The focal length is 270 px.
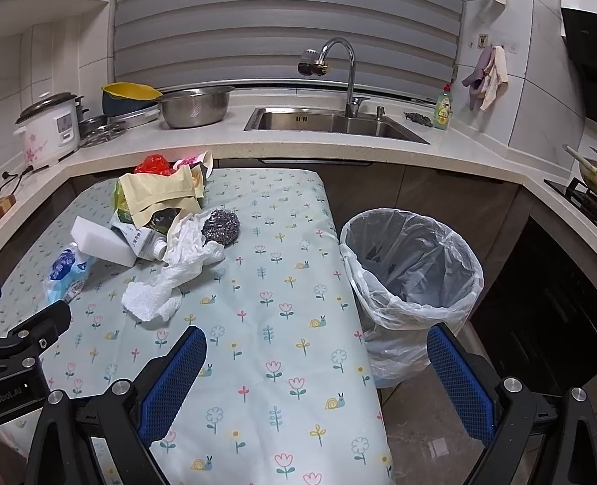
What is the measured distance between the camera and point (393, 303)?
32.4 cm

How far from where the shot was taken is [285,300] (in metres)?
0.33

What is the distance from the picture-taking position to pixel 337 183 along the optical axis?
731 millimetres

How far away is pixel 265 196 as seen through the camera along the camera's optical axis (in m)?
0.54

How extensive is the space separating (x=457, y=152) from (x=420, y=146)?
0.14m

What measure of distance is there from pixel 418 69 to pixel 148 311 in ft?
4.60

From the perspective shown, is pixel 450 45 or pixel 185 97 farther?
pixel 450 45

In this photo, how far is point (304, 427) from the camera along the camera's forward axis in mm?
204

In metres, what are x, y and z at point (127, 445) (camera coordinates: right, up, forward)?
(-0.044, -0.050, 0.044)

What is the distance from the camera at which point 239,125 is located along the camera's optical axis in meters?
0.78

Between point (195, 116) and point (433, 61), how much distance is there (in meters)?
1.11

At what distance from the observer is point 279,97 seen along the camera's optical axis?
3.506ft

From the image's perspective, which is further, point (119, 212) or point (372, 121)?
point (372, 121)

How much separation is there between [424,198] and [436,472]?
0.97 metres

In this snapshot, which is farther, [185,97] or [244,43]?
[244,43]

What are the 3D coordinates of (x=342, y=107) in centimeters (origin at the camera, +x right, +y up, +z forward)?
(18.7, 60.7, 111.1)

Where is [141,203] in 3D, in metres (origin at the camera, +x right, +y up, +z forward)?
(-0.228, 0.058, 0.350)

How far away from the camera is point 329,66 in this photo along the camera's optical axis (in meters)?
1.05

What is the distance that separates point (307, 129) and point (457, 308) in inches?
38.08

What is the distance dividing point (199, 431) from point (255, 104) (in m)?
1.18

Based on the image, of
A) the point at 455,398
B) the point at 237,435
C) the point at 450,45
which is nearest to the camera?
the point at 455,398

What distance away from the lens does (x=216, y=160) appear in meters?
0.66

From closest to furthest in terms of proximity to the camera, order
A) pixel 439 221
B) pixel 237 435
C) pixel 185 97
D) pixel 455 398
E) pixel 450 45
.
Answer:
pixel 455 398 → pixel 237 435 → pixel 185 97 → pixel 439 221 → pixel 450 45
